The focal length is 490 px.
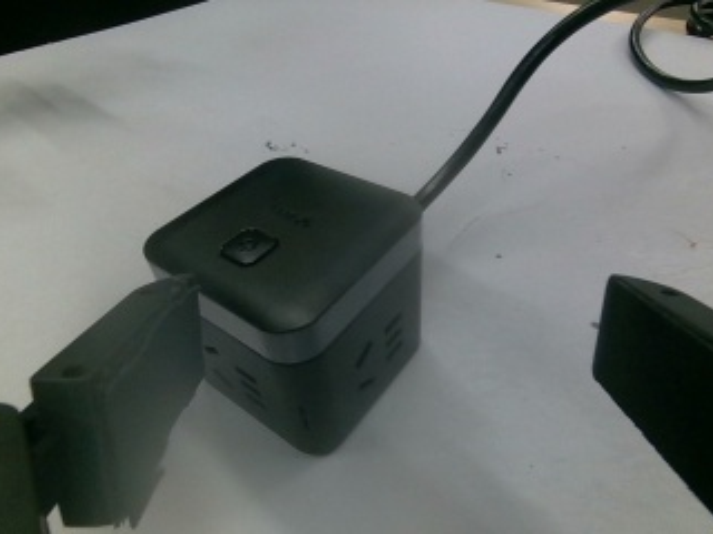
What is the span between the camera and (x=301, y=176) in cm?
14.7

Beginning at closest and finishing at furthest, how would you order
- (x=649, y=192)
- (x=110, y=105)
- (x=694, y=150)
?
(x=649, y=192) → (x=694, y=150) → (x=110, y=105)

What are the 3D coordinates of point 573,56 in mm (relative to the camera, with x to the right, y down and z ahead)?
(155, -150, 344)

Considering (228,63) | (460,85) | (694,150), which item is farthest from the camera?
(228,63)

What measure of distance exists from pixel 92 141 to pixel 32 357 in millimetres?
182

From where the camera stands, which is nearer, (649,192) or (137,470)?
(137,470)

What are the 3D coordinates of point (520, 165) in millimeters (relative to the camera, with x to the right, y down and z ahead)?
(83, -52, 247)

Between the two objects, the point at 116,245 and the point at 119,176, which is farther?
the point at 119,176

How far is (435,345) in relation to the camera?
6.61 inches

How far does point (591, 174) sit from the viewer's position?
9.27 inches

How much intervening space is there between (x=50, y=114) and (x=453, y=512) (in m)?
0.38

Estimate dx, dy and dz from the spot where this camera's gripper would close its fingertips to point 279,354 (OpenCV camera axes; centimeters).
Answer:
(-2.5, 1.1, -0.3)

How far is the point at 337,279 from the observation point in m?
0.11

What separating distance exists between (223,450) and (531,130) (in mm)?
230

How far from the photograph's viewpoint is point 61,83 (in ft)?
1.30

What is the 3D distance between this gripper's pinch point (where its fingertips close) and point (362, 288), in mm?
9

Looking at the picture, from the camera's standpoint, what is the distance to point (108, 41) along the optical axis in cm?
47.3

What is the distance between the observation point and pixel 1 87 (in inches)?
15.81

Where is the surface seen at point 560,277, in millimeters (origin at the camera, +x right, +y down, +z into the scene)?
(79, 4, 187)

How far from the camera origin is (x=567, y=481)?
13.0 centimetres

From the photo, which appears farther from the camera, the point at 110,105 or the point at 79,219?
the point at 110,105

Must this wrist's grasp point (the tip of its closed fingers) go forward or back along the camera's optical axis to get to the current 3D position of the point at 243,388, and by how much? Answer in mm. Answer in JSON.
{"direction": "forward", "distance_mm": 26}

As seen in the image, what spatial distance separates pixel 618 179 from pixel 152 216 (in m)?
0.23

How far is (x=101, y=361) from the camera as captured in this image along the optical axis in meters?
0.07

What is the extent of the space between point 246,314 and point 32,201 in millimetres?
221

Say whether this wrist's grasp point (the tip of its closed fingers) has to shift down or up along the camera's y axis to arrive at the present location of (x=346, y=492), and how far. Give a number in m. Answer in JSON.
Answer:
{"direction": "down", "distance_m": 0.054}

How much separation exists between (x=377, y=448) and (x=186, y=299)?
8.2 centimetres
